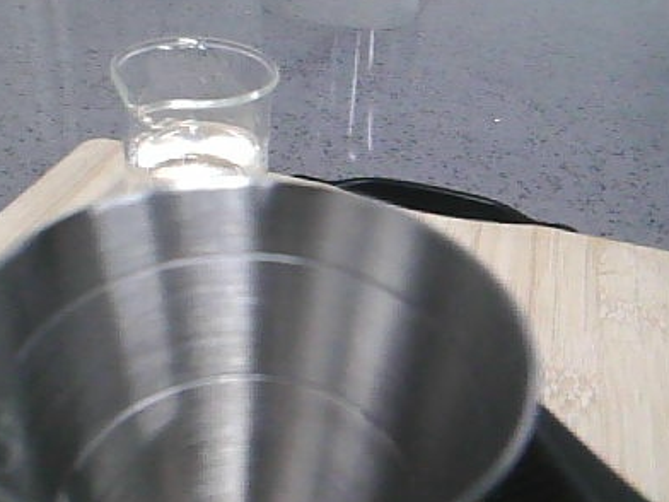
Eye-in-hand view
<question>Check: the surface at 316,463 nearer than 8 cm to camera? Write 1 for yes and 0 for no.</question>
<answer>0</answer>
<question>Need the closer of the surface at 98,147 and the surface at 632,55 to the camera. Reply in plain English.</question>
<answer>Checking the surface at 98,147 against the surface at 632,55, the one with less depth is the surface at 98,147.</answer>
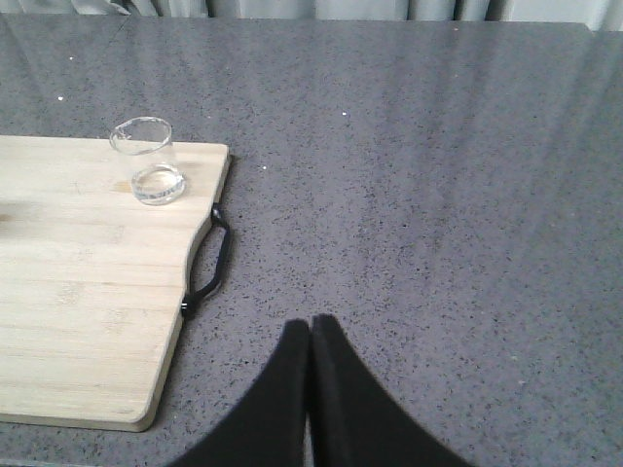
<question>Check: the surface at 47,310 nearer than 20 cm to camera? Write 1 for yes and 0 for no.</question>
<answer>0</answer>
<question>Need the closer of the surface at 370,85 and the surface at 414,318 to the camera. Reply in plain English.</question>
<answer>Checking the surface at 370,85 against the surface at 414,318, the one with less depth is the surface at 414,318.</answer>
